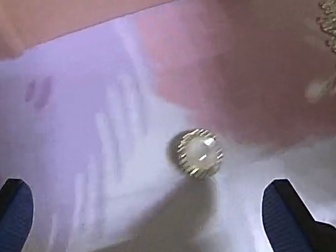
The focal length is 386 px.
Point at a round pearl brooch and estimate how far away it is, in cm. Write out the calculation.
Location: (198, 154)
Edges: (190, 129), (202, 179)
Size in pixels = sqrt((202 - 190)**2 + (179 - 129)**2) = 51 px
True size ~ 2.1 cm
Distance from the camera = focal length * true size / size in pixels = 386 * 2.1 / 51 = 15.9 cm
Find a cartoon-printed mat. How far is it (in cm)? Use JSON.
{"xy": [83, 88], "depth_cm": 16.2}
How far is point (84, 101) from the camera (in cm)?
16.0
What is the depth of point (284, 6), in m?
0.177
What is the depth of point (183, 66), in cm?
16.6
